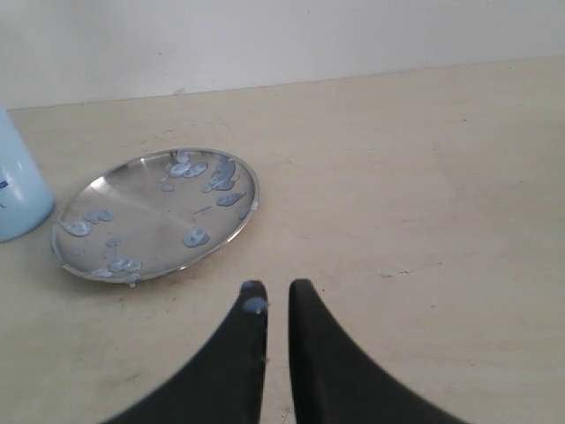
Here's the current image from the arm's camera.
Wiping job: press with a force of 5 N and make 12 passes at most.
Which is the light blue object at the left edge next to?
The light blue object is next to the metal plate.
What distance separates the point at [100, 386] from the camera? A rough figure will do.
approx. 278 millimetres
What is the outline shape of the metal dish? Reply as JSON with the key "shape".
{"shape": "round"}
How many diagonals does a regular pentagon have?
Five diagonals
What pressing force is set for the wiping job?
The pressing force is set to 5 N.
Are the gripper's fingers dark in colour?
Yes, the gripper's fingers are dark.
